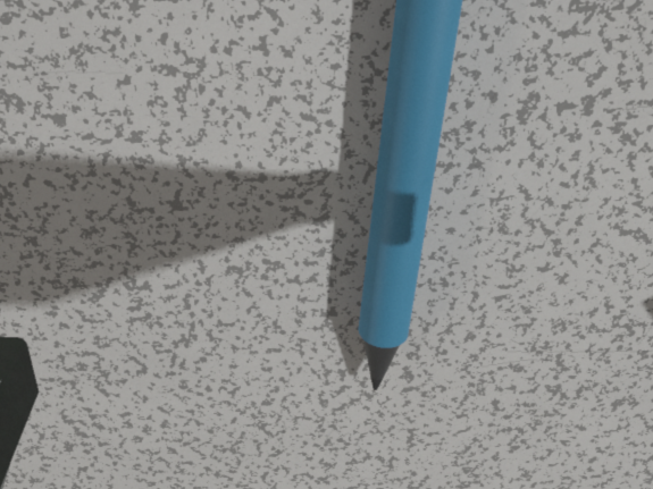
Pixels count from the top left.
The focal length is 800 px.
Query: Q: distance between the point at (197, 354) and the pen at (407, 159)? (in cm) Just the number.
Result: 7.2
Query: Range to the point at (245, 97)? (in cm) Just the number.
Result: 15.0
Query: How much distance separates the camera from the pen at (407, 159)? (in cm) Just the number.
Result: 14.7
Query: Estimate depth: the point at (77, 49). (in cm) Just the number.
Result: 14.4
